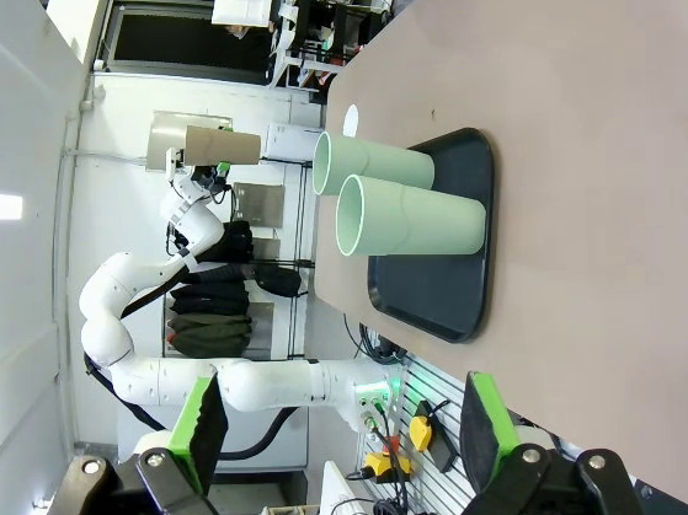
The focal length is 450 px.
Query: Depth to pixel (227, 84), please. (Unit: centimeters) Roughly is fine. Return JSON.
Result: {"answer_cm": 411}
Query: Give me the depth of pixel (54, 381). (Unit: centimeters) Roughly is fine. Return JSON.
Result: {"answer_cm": 335}
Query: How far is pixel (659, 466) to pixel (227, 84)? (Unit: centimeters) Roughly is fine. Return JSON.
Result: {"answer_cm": 451}
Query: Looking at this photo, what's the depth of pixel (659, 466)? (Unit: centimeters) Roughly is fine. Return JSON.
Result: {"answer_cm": 25}
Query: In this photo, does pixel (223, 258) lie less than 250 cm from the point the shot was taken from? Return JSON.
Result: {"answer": false}
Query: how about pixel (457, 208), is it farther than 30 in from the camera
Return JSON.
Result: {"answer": false}
